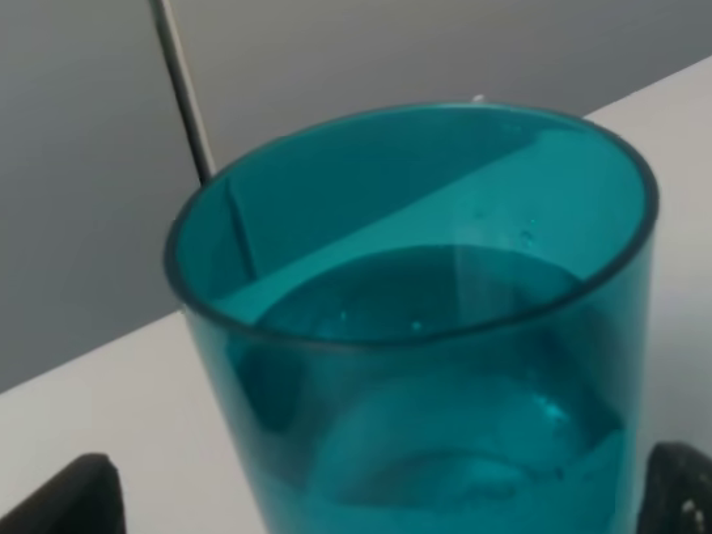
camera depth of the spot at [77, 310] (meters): 0.45
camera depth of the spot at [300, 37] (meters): 0.46
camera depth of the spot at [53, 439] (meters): 0.22
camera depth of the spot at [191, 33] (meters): 0.43
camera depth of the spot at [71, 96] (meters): 0.40
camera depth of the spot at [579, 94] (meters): 0.59
